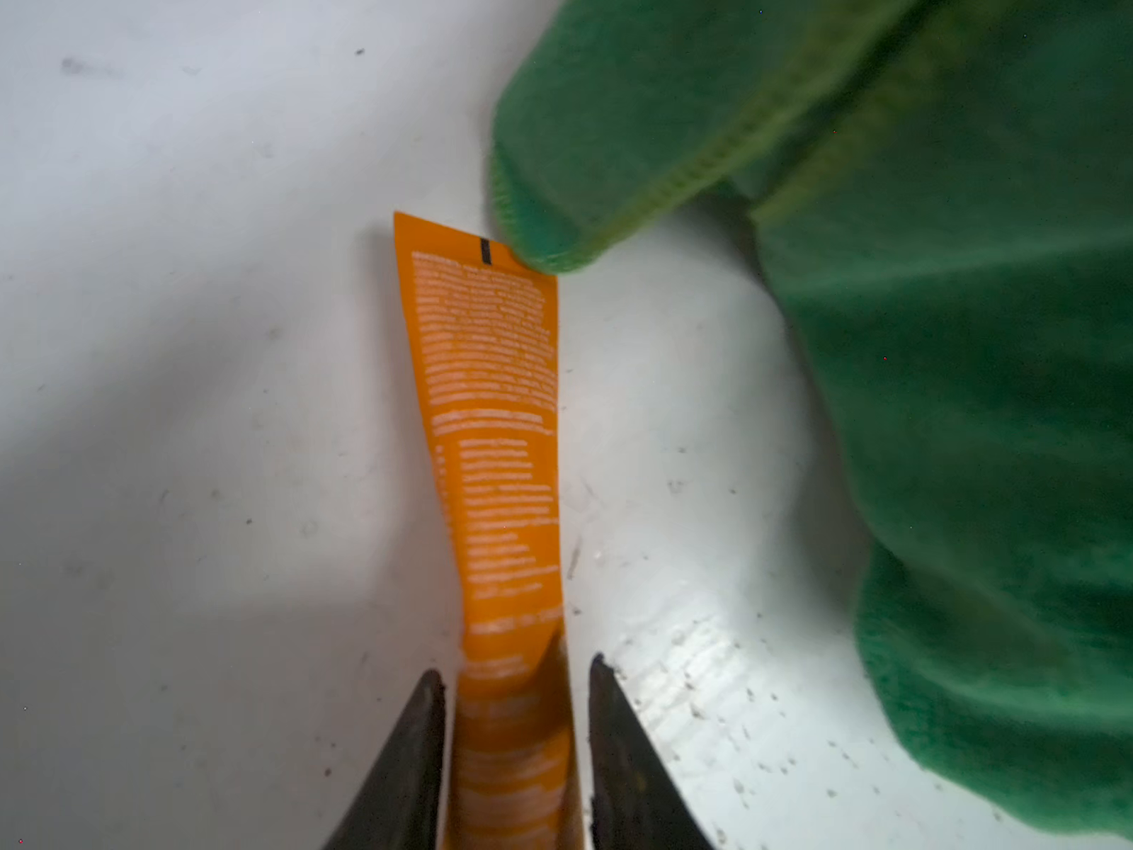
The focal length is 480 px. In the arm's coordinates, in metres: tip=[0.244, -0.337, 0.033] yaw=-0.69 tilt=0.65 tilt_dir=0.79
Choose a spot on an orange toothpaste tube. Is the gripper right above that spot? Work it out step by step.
Orange toothpaste tube: pixel (496, 440)
Spot straight below the gripper: (510, 686)
Gap right in the image: about -0.003 m
Gap up in the image: about 0.046 m
Image right, in the arm's axes = (cos(yaw), sin(yaw)) = (cos(-0.69), sin(-0.69)) = (0.771, -0.637)
Image up, in the arm's axes = (-sin(yaw), cos(yaw)) = (0.637, 0.771)
Move = gap right * image right + gap up * image up = -0.003 * (0.771, -0.637) + 0.046 * (0.637, 0.771) = (0.027, 0.037) m
Target = tip + move = (0.244, -0.337) + (0.027, 0.037) = (0.271, -0.300) m
Length of the move = sqrt(0.027^2 + 0.037^2) = 0.046 m
Lined up (within 0.02 m)? 0.046 >= 0.02, so no
